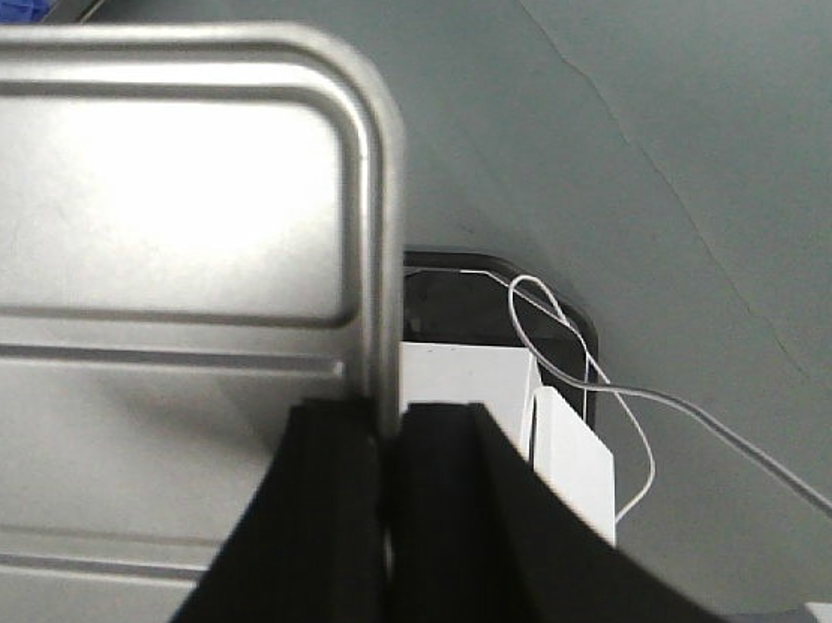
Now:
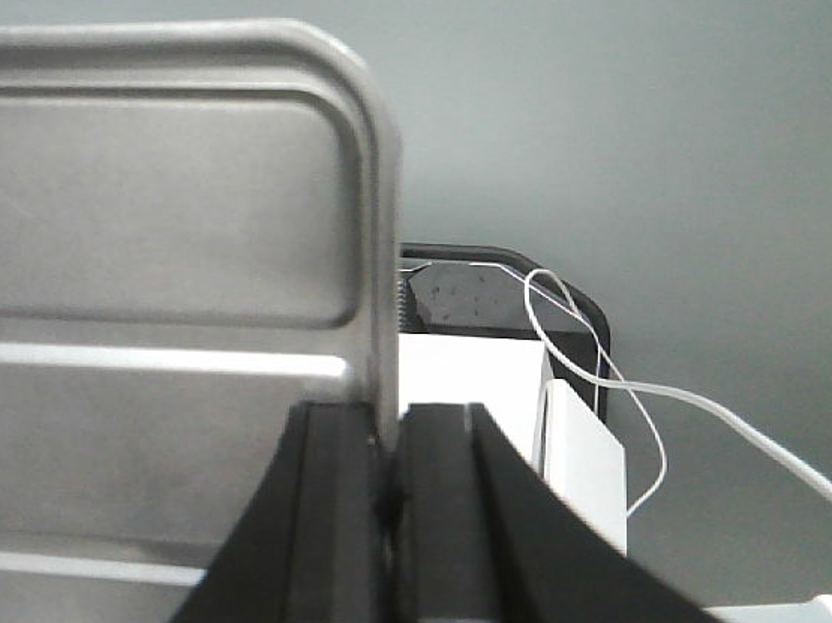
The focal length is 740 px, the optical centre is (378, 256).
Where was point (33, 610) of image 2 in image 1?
out of view
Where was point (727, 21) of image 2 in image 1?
[709, 29]
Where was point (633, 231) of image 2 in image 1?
[618, 238]
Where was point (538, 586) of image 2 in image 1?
on the gripper
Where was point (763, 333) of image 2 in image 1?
[747, 338]
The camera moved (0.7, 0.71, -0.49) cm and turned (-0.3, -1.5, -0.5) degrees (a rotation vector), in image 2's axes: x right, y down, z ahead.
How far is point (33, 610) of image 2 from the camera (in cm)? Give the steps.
Same point in image 1: out of view, so can't triangulate
Depth: about 15.5 cm
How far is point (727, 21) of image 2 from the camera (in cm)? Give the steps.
Same point in image 1: (709, 29)
Lens distortion: small
Without the rotation = (709, 29) rotated by (0.3, 1.5, 0.5) degrees = (735, 25)
Parallax in x = 735 - 727 = 8 px, too small to triangulate
Depth: about 92.9 cm
